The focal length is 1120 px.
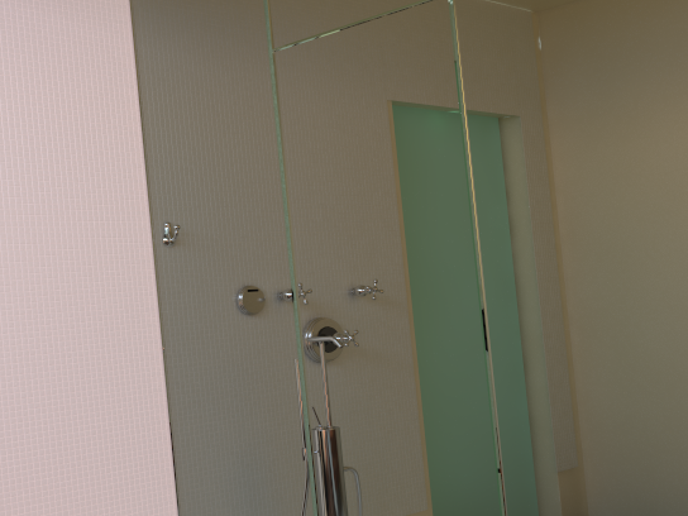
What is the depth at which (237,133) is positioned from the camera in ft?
11.3

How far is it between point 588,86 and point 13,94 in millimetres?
1812

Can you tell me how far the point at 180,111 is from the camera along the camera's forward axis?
3.65m

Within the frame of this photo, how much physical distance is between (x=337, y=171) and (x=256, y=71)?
463 millimetres

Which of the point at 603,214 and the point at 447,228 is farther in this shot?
the point at 447,228

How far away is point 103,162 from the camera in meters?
3.67

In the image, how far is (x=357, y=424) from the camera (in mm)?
3131

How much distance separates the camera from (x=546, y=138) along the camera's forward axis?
8.74 ft

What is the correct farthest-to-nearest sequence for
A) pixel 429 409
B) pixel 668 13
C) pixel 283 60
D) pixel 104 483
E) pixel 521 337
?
pixel 104 483, pixel 283 60, pixel 429 409, pixel 521 337, pixel 668 13

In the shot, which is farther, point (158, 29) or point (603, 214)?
point (158, 29)

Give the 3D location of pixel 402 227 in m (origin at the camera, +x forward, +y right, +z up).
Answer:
(2.99, 0.16, 0.08)

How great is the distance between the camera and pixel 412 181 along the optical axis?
2.96 metres

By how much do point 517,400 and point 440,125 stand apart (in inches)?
28.7

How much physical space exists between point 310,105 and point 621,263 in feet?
3.62

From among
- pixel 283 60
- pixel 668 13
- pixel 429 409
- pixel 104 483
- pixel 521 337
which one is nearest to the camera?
pixel 668 13

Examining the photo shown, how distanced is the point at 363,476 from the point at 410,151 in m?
0.92

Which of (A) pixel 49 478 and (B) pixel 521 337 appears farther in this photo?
(A) pixel 49 478

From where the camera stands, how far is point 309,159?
10.6ft

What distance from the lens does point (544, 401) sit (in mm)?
2687

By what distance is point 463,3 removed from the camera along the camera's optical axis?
2843 mm

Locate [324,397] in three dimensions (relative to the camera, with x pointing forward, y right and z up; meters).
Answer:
(3.22, -0.06, -0.40)

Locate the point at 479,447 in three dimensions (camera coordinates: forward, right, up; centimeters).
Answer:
(283, 35, -48)

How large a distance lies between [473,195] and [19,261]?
1.45 metres
